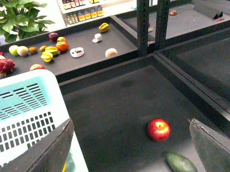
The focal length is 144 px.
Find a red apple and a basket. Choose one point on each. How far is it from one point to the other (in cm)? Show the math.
Red apple: pixel (158, 129), depth ≈ 49.4 cm
Basket: pixel (32, 104), depth ≈ 40.2 cm
Difference in the image plane ≈ 39.9 cm
Depth difference = 49.4 − 40.2 = 9.2 cm
Distance = √(difference in the image plane² + depth difference²) = √(39.9² + 9.2²) = 40.9 cm
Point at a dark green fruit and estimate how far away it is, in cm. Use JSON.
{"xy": [180, 161], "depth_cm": 43.2}
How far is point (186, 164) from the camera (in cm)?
42.4
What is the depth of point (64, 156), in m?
0.09
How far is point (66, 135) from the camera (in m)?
0.09
